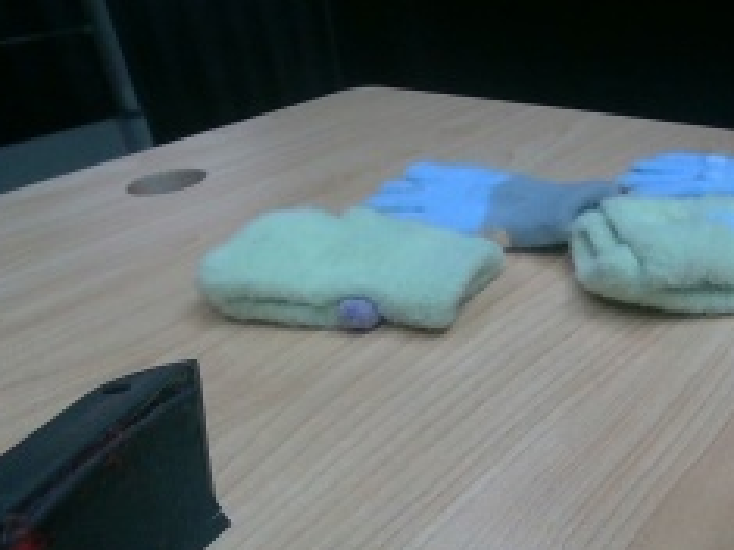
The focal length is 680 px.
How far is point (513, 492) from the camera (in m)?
0.180
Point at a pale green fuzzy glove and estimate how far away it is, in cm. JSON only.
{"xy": [351, 270], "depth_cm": 25.8}
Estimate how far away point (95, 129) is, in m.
1.565
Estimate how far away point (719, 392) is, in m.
0.209
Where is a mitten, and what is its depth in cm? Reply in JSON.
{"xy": [520, 207], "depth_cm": 30.7}
